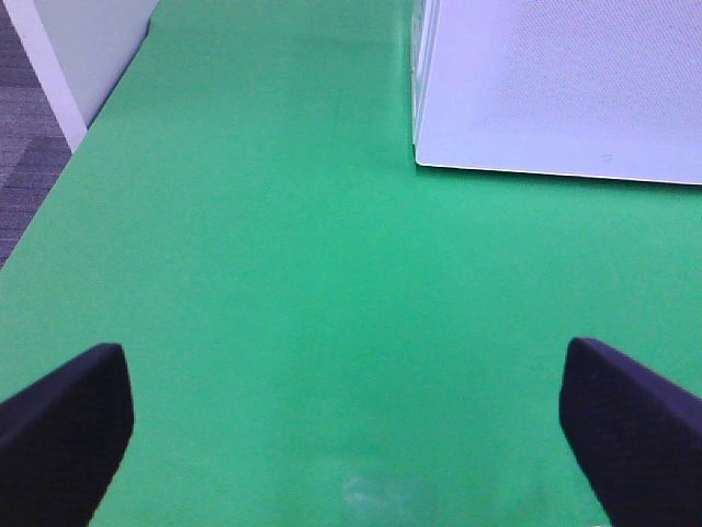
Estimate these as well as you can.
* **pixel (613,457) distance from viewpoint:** 10 cm
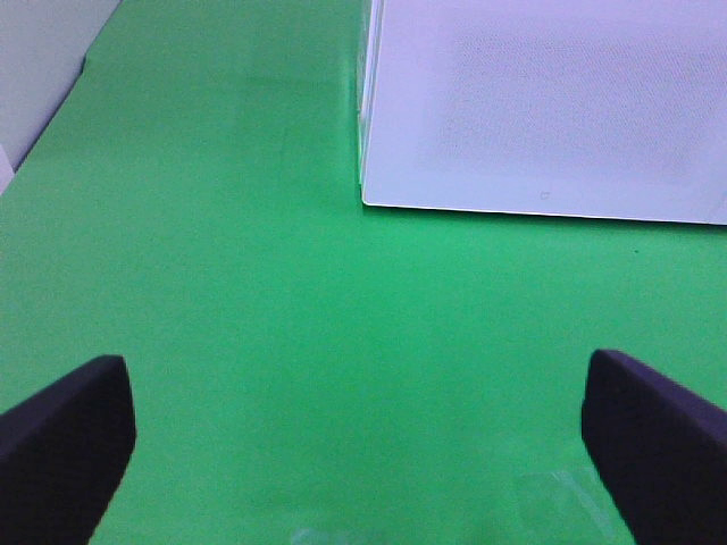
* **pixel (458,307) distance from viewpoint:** 48 cm
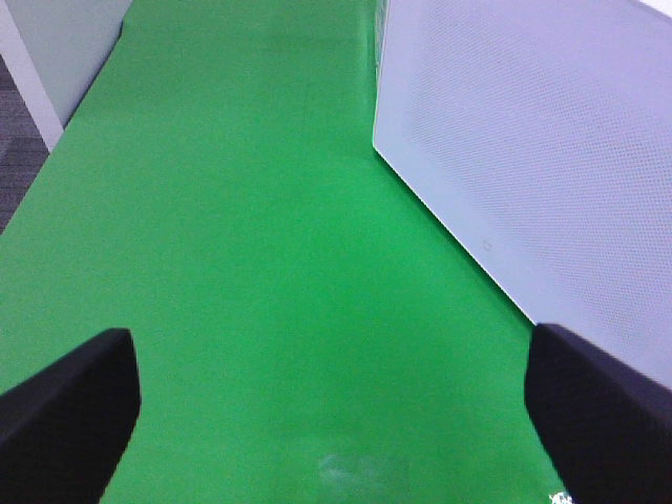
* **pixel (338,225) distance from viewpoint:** 48 cm
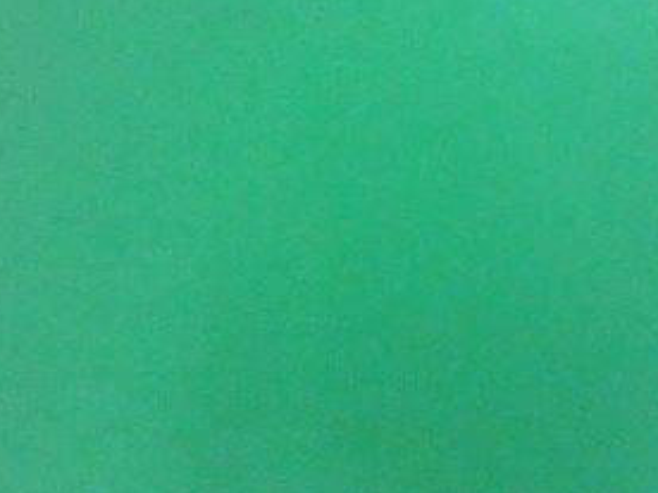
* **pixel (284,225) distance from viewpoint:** 44 cm
